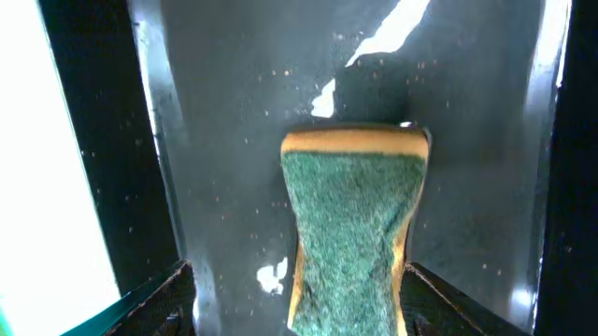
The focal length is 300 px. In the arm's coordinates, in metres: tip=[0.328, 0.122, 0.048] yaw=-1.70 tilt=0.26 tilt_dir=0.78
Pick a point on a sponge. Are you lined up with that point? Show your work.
Sponge: pixel (353, 167)
Where the gripper would land: (309, 239)
Error right in the image ≈ 0.016 m
Error up in the image ≈ 0.030 m
Image right, in the arm's axes = (cos(yaw), sin(yaw)) = (cos(-1.70), sin(-1.70)) = (-0.129, -0.992)
Image up, in the arm's axes = (-sin(yaw), cos(yaw)) = (0.992, -0.129)
Move = error right · image right + error up · image up = 0.016 · (-0.129, -0.992) + 0.030 · (0.992, -0.129) = (0.028, -0.020) m
New position = tip + move = (0.328, 0.122) + (0.028, -0.020) = (0.356, 0.102) m
Length of the move = √(0.028² + (-0.020)²) = 0.034 m
Lined up (within 0.02 m)? 0.034 ≥ 0.02, so no
